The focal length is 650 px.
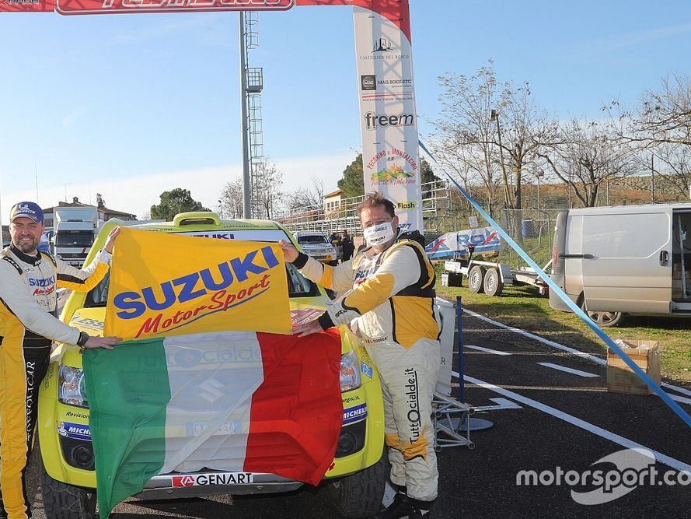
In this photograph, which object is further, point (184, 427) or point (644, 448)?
point (644, 448)

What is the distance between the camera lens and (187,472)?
3.37 meters

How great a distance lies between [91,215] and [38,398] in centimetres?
3163

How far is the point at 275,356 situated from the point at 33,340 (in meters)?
1.56

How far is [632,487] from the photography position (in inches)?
180

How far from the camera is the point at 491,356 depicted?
9217mm

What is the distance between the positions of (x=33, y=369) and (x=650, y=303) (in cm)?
951

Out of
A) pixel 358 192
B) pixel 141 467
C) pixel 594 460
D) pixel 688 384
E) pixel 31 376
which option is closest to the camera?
pixel 141 467

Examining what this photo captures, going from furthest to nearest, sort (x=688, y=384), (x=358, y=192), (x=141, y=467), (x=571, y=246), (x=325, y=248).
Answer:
(x=358, y=192)
(x=325, y=248)
(x=571, y=246)
(x=688, y=384)
(x=141, y=467)

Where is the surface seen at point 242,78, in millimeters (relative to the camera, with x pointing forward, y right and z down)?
(26615, -4213, -7402)

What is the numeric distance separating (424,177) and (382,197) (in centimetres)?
5198

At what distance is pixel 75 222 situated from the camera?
32550 mm

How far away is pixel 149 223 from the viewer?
602 centimetres

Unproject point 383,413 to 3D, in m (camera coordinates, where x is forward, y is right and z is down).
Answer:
(3.80, 0.22, 0.90)

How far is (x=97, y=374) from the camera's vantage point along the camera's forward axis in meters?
3.48

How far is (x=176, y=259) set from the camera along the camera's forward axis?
403 cm

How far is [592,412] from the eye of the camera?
6349mm

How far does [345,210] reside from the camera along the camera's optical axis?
46.8 meters

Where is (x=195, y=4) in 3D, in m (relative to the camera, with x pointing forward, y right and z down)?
(8.14, -1.88, -3.20)

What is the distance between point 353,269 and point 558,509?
2089 millimetres

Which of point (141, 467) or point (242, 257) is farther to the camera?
point (242, 257)

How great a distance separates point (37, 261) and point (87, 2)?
5.15 metres

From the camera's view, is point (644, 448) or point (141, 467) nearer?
point (141, 467)
